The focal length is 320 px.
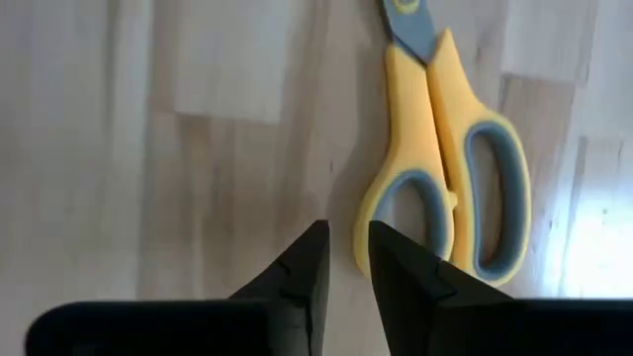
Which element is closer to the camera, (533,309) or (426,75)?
(533,309)

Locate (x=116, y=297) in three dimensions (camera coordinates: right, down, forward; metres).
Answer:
(-0.068, 0.039, 0.104)

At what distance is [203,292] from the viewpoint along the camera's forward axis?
11.0 centimetres

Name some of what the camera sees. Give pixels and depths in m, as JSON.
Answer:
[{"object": "orange-yellow-handled scissors", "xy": [446, 169], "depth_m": 0.123}]

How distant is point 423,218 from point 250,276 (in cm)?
6.9

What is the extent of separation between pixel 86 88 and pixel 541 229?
18.0 centimetres

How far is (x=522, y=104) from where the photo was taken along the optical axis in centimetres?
13.2

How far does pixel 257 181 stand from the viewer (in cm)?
11.1

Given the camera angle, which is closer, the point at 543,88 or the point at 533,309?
the point at 533,309

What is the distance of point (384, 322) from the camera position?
0.088 meters

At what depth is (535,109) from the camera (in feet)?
0.437

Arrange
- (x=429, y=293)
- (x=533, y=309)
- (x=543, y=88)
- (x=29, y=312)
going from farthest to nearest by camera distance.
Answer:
(x=543, y=88), (x=29, y=312), (x=429, y=293), (x=533, y=309)

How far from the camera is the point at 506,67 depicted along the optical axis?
0.422 ft

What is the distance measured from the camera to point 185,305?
0.035 metres

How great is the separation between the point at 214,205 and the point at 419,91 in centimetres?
8.4

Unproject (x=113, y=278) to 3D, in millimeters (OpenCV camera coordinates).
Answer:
(-69, 33, 104)

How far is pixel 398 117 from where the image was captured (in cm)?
11.6
